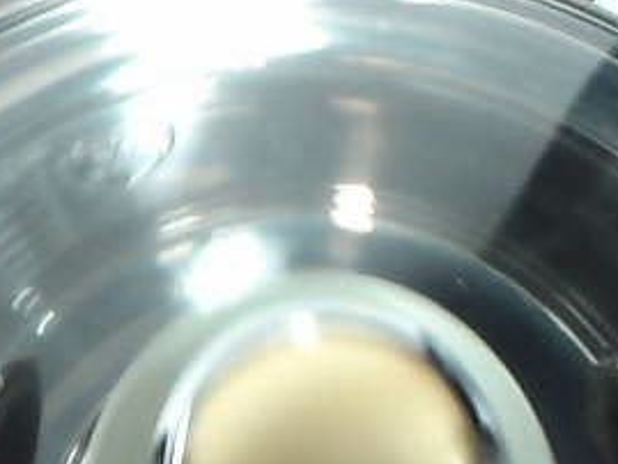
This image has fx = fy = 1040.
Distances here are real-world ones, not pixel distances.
Going straight from the point at (180,63) to the point at (258,127) covers 25 millimetres.
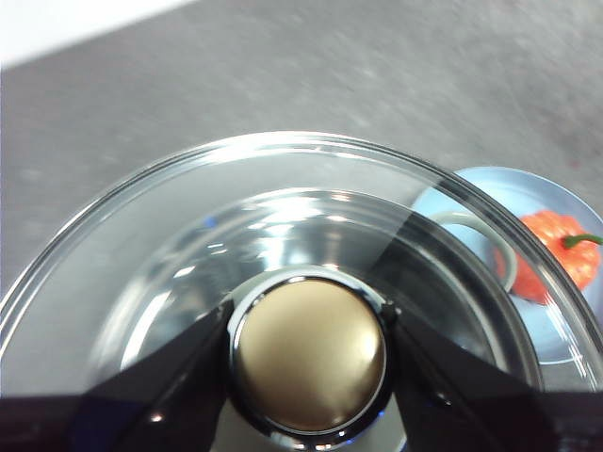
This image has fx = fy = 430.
Going straight from the point at (480,98) to the point at (461,64) covers 66 millimetres.
